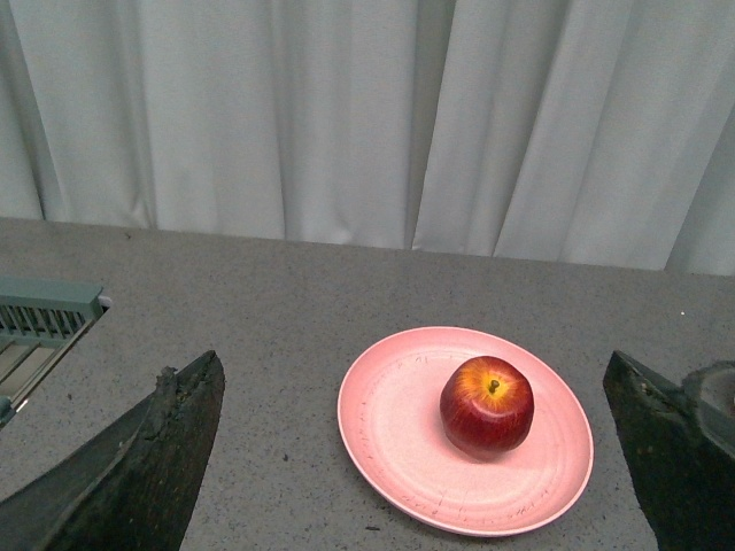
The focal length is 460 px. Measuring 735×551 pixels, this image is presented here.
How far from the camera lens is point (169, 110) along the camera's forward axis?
2.091 feet

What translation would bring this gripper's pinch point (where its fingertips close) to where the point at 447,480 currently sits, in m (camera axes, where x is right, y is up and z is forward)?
(0.058, -0.148, 0.282)

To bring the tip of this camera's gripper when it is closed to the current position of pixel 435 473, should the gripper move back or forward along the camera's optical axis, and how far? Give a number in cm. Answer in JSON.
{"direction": "forward", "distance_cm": 28.8}

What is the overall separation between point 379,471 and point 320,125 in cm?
45.8

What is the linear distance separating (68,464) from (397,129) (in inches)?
23.96

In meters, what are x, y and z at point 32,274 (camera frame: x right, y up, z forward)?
(-0.462, 0.010, 0.629)

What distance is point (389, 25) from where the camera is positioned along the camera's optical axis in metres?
0.553

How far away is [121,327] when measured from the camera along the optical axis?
0.542 meters

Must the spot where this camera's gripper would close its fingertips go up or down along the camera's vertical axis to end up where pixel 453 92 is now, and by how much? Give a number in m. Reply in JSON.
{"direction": "up", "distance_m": 0.259}

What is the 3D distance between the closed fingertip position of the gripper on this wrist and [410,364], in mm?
396

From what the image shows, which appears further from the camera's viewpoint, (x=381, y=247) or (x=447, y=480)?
(x=381, y=247)

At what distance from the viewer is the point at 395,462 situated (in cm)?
39.5

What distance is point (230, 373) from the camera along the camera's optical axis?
0.482 metres

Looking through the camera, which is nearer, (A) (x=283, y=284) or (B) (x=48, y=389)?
(B) (x=48, y=389)

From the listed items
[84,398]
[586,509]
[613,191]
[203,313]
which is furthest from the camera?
[613,191]

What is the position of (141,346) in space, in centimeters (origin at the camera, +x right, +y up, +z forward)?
(-25.4, -7.2, 51.5)

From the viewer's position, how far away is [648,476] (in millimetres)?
85

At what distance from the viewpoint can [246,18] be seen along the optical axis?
0.562 m

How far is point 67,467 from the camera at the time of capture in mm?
65

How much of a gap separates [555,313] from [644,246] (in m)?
0.218

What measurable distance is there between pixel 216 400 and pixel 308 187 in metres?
0.620

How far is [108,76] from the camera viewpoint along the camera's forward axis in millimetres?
629

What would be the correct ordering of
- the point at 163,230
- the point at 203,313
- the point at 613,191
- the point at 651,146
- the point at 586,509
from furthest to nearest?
the point at 163,230 > the point at 613,191 > the point at 651,146 > the point at 203,313 > the point at 586,509

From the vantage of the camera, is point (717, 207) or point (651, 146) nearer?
point (651, 146)

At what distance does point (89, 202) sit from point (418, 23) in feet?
1.879

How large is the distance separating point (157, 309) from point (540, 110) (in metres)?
0.543

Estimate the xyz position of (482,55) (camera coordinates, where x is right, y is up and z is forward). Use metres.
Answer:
(0.142, 0.277, 0.556)
